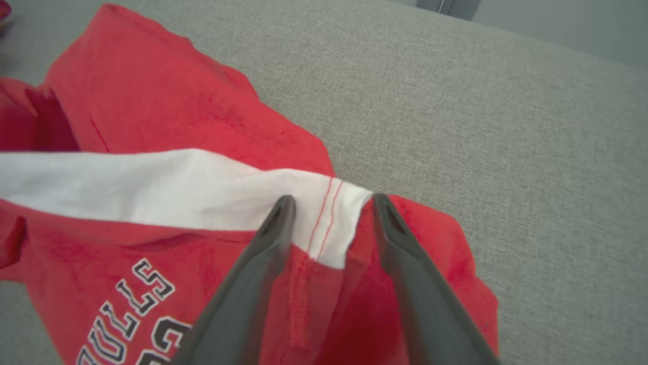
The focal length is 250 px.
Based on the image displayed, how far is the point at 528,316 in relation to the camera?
4.97 inches

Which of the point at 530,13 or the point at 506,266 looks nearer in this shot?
the point at 506,266

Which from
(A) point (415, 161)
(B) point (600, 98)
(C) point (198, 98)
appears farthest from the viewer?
(B) point (600, 98)

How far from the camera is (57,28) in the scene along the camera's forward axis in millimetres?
221

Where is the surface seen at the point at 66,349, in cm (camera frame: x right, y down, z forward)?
(-12.3, 8.0, 11.0)

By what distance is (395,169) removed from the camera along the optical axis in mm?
156

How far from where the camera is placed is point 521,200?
0.483 ft

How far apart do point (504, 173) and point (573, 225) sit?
48 mm

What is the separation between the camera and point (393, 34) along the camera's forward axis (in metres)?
0.21

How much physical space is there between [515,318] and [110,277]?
0.21 meters

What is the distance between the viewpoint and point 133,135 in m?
0.13

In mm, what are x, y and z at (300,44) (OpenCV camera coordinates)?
(-19, -110, 200)

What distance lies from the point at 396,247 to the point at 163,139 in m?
0.12

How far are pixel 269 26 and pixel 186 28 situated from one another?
73mm

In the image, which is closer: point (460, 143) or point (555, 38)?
point (460, 143)

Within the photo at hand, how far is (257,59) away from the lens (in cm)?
19.3

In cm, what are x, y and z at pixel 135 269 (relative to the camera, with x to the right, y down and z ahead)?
(-9.1, 4.2, 11.8)

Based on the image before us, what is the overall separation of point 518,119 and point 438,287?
6.40 inches

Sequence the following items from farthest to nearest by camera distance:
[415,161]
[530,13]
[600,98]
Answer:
[530,13]
[600,98]
[415,161]

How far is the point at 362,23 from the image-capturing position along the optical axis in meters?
0.21

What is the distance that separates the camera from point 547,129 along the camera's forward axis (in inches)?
6.57

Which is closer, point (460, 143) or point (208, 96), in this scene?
point (208, 96)

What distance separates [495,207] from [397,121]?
0.08 metres
